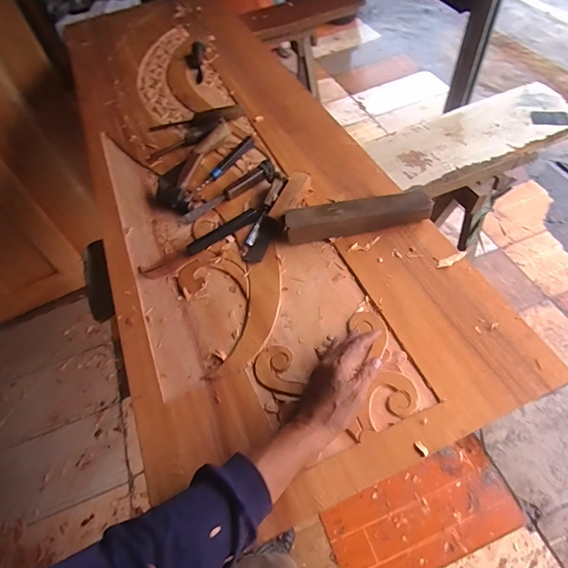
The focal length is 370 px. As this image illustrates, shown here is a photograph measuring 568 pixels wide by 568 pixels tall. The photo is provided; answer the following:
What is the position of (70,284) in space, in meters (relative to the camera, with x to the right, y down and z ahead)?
(-1.040, 0.001, 1.791)

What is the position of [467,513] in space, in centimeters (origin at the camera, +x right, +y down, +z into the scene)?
(58.5, 73.3, 117.4)

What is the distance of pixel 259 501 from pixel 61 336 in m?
1.57

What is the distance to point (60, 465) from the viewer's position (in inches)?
53.45

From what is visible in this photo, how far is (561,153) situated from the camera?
2025 mm

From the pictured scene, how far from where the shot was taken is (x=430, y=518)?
1.17 m

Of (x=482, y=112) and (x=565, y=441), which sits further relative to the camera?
(x=565, y=441)

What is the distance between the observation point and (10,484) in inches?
53.04

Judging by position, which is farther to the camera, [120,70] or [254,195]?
[120,70]

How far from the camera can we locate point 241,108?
94.2cm

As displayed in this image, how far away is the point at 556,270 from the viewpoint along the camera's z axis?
5.243 feet

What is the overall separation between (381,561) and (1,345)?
5.748 feet

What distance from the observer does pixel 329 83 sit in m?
2.49

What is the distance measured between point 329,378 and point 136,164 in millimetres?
718

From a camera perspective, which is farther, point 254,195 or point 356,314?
point 254,195

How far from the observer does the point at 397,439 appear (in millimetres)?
485

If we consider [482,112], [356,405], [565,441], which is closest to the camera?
[356,405]

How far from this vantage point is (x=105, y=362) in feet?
5.19

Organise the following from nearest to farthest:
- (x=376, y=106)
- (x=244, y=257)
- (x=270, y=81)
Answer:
(x=244, y=257), (x=270, y=81), (x=376, y=106)

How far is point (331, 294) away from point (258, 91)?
2.281 ft

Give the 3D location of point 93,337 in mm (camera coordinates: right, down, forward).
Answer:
(-848, 239, 1638)

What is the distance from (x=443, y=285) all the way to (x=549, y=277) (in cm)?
131.5

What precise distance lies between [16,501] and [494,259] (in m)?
2.14
